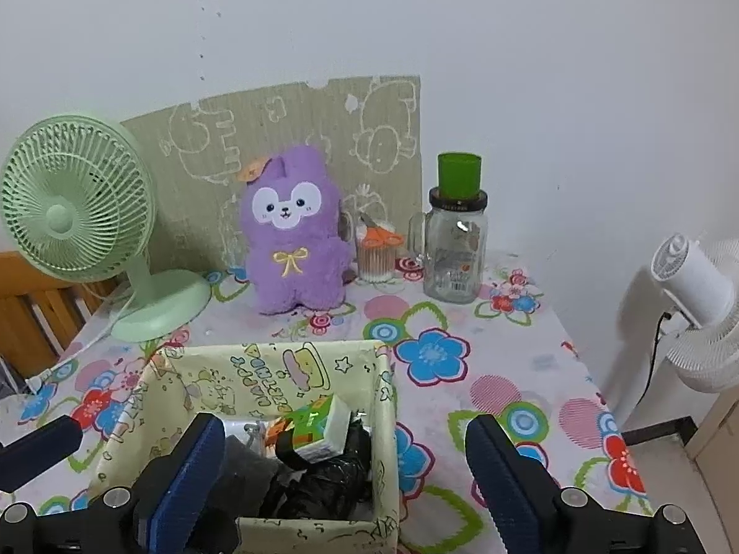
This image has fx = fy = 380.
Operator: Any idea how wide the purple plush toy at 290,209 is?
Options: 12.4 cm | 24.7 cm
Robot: 12.4 cm
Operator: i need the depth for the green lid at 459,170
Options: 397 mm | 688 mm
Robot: 397 mm
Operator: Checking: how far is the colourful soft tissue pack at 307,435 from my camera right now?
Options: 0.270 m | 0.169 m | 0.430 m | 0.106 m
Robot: 0.270 m
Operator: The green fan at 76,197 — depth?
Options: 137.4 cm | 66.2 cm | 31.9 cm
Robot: 31.9 cm
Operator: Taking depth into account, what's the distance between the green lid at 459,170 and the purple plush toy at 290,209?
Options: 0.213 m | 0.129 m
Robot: 0.213 m
